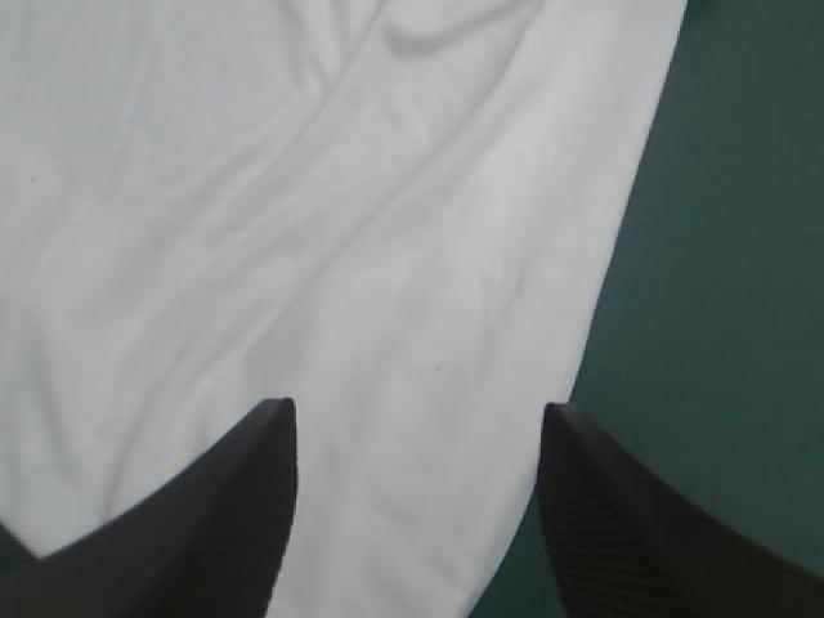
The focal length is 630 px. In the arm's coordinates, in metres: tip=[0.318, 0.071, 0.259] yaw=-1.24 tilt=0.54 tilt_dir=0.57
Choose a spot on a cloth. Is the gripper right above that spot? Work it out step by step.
Cloth: pixel (348, 206)
Where the gripper would land: (464, 411)
Offset right in the picture ≈ -0.059 m
Offset up in the picture ≈ 0.099 m
Picture right, in the arm's axes = (cos(yaw), sin(yaw)) = (cos(-1.24), sin(-1.24)) = (0.325, -0.946)
Picture up, in the arm's axes = (-sin(yaw), cos(yaw)) = (0.946, 0.325)
Move = offset right * picture right + offset up * picture up = -0.059 * (0.325, -0.946) + 0.099 * (0.946, 0.325) = (0.074, 0.088) m
Goal = tip + move = (0.318, 0.071) + (0.074, 0.088) = (0.392, 0.159) m
Length of the move = sqrt(0.074^2 + 0.088^2) = 0.115 m
Lined up (within 0.02 m)? 0.115 >= 0.02, so no
